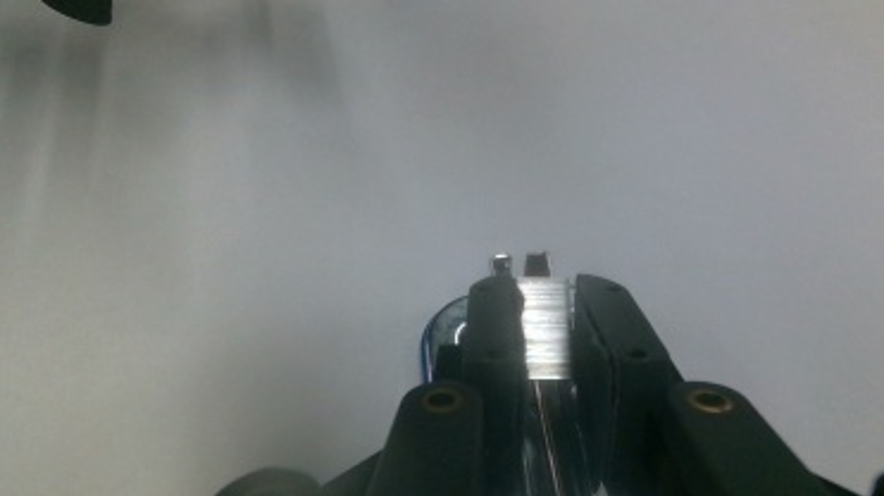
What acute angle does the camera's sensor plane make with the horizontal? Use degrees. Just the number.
35
